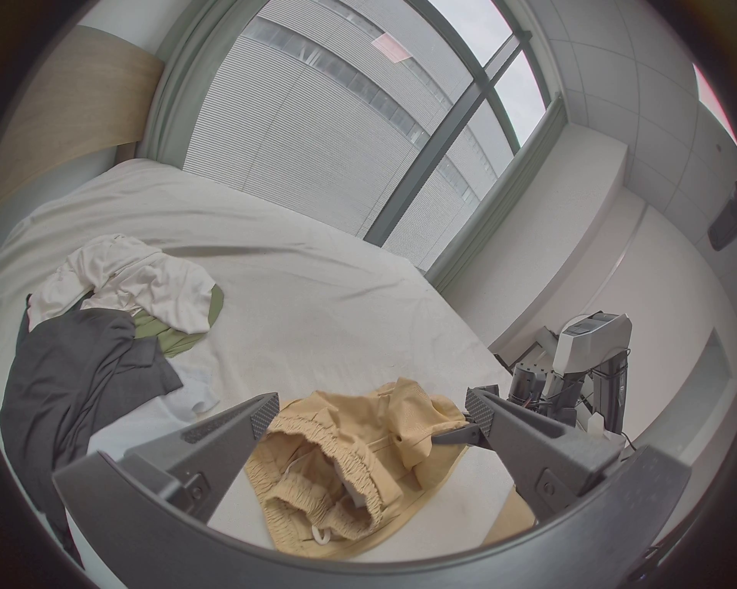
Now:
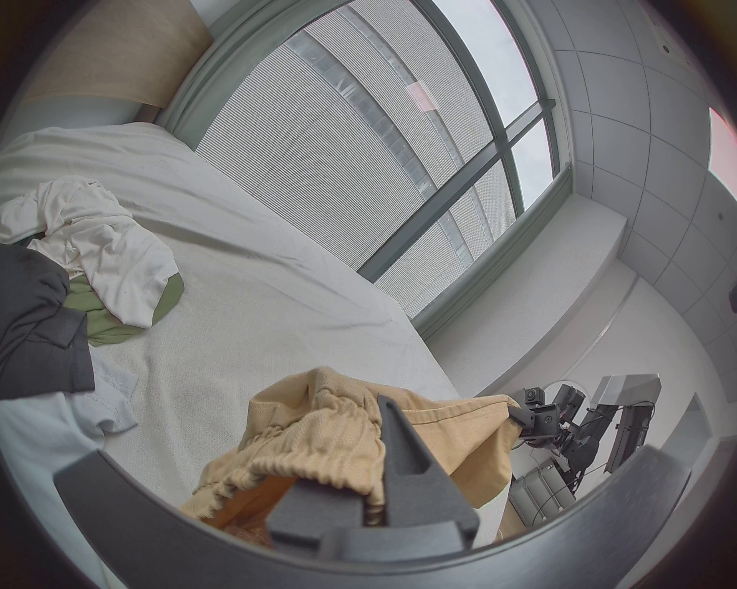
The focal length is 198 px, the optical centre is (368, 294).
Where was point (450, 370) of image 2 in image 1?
[469, 316]
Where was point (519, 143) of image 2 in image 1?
[501, 81]
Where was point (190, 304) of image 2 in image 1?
[232, 305]
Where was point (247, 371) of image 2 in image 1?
[290, 344]
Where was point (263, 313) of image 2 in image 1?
[290, 297]
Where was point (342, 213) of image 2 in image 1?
[337, 187]
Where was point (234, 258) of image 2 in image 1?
[253, 258]
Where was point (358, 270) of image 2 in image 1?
[365, 237]
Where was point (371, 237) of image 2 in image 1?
[369, 203]
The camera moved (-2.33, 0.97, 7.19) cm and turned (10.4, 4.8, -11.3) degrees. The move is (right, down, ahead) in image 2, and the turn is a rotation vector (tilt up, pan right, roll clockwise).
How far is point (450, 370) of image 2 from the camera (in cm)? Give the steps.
Match in image 1: (469, 316)
Lens distortion: small
Corrected for the turn = (469, 316) rotated by (-10.4, -4.8, 11.3) degrees = (443, 370)
Disparity in x = 443 - 450 = -7 px, too small to triangulate
Estimated depth ≈ 181.9 cm
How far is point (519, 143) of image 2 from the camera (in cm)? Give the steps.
Match in image 1: (501, 81)
Lens distortion: too large to triangulate
Estimated depth ≈ 123.0 cm
